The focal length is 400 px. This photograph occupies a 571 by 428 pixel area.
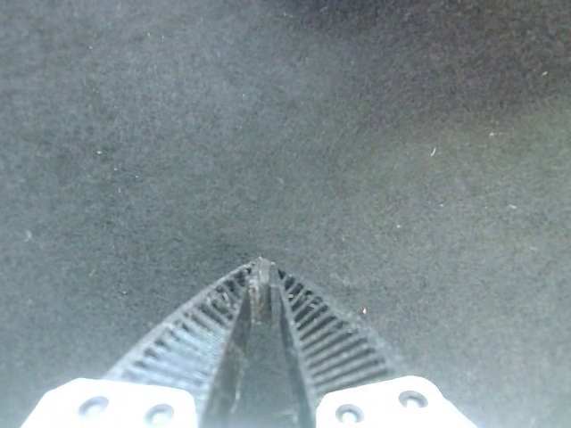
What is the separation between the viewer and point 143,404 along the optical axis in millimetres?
73

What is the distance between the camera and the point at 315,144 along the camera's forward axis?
15.0cm

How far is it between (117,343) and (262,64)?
4.73 inches

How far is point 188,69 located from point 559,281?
153 millimetres

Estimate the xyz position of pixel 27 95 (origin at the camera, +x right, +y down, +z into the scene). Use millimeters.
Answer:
(-108, -48, 173)

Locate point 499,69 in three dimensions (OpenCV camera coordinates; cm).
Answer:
(7.7, -4.9, 14.3)

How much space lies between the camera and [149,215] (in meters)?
0.158

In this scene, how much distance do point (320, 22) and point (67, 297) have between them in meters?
0.145

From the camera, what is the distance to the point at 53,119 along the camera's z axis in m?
0.170

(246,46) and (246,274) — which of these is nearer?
(246,274)

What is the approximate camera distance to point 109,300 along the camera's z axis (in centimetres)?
15.6

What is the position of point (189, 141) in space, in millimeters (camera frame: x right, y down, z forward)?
(-36, -26, 159)

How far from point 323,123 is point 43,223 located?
11.9cm

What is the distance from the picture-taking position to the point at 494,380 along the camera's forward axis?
5.14 inches

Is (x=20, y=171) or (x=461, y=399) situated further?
(x=20, y=171)

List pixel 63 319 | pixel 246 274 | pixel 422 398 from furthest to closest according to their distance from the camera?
1. pixel 63 319
2. pixel 246 274
3. pixel 422 398

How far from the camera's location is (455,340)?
134 mm

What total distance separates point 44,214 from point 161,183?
51 mm

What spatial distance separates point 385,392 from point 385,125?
9.8cm

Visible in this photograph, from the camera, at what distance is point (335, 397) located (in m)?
0.075

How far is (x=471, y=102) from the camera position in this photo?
0.143 metres

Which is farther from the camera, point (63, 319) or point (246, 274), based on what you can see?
point (63, 319)

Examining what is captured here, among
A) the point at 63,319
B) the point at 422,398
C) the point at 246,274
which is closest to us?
the point at 422,398
